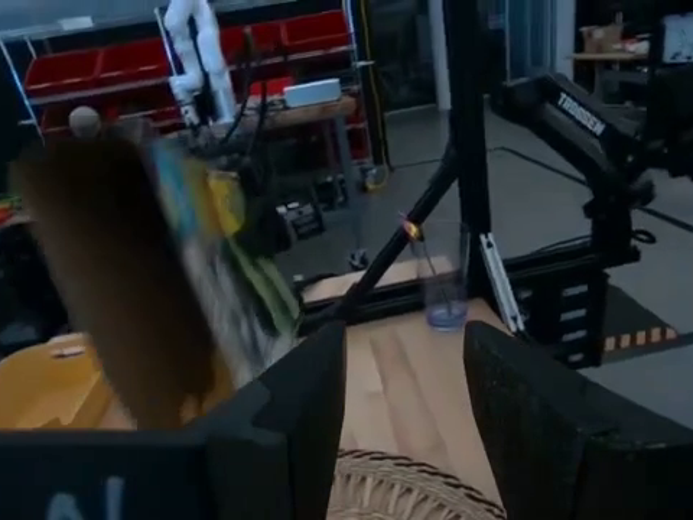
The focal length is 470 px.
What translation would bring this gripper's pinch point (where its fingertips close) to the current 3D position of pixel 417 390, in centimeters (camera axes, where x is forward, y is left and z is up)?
(48.2, -7.6, -14.7)

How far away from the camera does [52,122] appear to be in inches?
170.74

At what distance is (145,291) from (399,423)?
0.387 meters

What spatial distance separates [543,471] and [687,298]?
106.98 inches

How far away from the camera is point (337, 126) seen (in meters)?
2.749

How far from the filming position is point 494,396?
0.282 feet

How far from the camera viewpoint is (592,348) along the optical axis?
0.826m

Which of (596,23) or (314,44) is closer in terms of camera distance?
(314,44)

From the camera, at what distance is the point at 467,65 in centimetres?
62.3

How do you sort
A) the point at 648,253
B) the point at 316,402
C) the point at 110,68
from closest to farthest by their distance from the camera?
the point at 316,402
the point at 648,253
the point at 110,68

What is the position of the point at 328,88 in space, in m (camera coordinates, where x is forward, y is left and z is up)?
(2.745, 0.103, 0.998)

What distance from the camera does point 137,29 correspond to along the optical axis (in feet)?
14.373

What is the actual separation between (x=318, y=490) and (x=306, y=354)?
23 millimetres

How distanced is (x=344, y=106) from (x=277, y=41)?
7.034 feet

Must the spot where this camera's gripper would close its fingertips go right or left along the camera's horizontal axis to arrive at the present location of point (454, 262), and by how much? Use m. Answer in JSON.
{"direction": "right", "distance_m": 0.141}

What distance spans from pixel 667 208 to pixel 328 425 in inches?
159.95

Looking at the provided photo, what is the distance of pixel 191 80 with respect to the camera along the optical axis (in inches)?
103.25

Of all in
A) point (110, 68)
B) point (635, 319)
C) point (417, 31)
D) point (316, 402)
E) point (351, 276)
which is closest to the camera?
point (316, 402)

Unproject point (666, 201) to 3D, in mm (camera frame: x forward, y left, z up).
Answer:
(3462, -2470, 452)

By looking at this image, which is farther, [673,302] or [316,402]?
[673,302]

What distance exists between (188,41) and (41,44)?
2631 millimetres

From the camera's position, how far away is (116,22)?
170.58 inches

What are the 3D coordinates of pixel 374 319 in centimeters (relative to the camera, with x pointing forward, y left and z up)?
(76.6, -4.7, -9.8)

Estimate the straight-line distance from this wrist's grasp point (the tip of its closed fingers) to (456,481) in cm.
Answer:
39.8

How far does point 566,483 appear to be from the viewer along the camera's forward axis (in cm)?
6.2

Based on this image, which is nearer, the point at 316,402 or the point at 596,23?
the point at 316,402

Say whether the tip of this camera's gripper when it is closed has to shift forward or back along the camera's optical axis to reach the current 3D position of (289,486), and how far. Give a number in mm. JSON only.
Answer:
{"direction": "back", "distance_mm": 52}
